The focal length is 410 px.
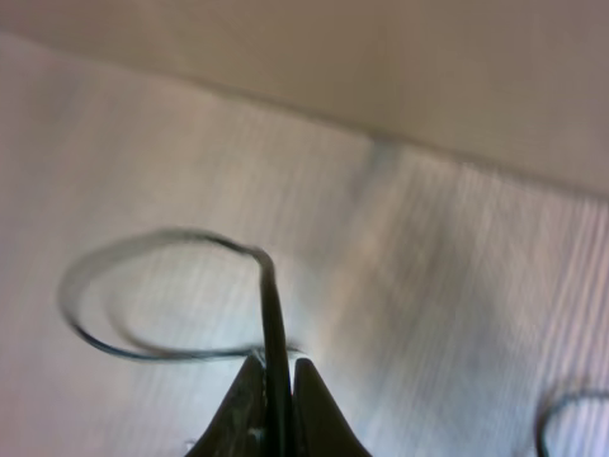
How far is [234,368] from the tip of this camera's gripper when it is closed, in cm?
22.3

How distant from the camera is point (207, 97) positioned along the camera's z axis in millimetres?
337

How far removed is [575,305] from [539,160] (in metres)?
0.11

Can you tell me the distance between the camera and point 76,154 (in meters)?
0.33

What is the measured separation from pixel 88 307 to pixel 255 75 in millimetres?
218

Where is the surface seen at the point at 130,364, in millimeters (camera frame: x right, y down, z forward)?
(-131, 103, 305)

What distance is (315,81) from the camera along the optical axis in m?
0.28

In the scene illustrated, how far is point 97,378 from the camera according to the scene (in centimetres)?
30.4

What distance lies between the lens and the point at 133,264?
31.7 centimetres

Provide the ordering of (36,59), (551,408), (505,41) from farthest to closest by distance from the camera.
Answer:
1. (36,59)
2. (551,408)
3. (505,41)

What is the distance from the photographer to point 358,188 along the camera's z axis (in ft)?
1.05

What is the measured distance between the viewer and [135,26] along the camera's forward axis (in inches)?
10.77

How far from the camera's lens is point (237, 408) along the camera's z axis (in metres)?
0.07

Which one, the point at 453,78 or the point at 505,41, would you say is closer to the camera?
the point at 505,41

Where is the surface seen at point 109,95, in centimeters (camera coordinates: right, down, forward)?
(-16.5, -11.2, 34.1)

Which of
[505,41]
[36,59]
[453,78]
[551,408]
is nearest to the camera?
[505,41]

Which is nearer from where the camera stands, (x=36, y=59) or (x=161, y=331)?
(x=161, y=331)

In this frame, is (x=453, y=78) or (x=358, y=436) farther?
(x=358, y=436)

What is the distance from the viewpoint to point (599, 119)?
23.4cm

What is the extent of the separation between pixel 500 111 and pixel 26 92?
14.74 inches

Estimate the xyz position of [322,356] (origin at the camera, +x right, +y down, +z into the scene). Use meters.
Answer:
(0.013, 0.093, 0.301)

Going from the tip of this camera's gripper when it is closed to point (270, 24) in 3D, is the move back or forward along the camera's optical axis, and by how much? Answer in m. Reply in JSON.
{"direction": "forward", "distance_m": 0.137}

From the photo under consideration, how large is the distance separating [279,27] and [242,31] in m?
0.03

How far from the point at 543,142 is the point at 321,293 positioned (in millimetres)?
182

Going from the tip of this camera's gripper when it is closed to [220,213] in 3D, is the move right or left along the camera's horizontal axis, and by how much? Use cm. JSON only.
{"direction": "left", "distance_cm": 6.3}

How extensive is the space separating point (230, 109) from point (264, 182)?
68 millimetres

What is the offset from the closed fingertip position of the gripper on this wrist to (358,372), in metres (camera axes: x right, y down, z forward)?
(0.042, 0.069, 0.203)
